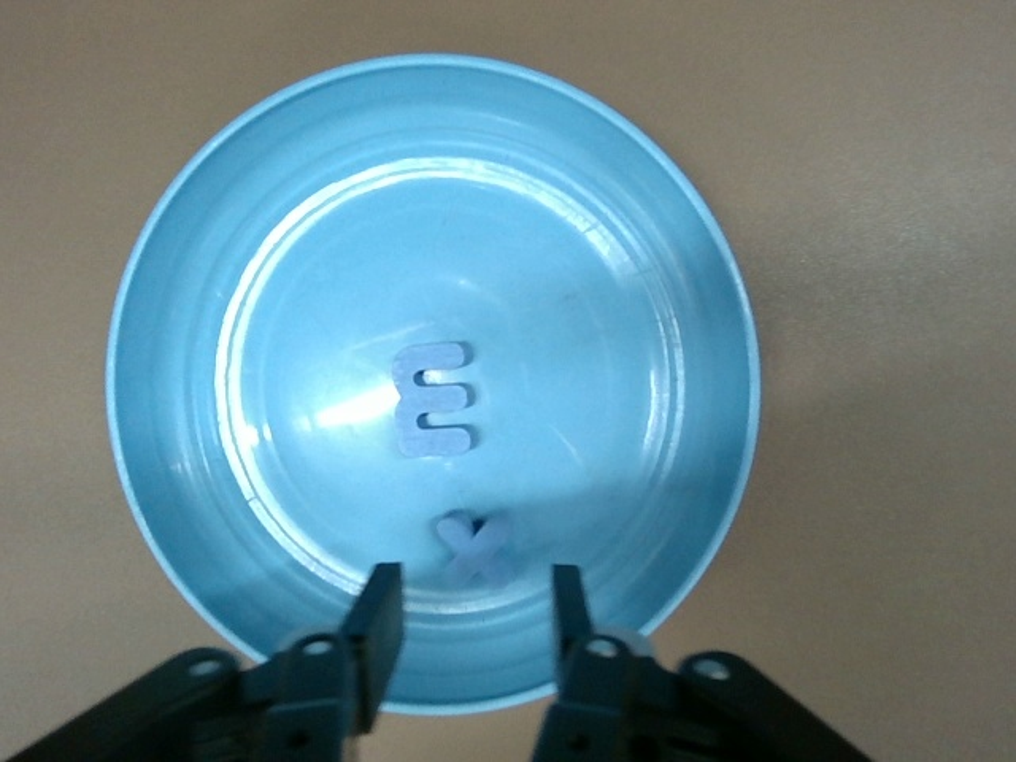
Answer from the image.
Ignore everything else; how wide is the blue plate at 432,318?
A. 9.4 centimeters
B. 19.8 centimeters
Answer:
B.
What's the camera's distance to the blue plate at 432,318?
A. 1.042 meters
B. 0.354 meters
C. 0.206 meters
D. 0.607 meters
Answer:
C.
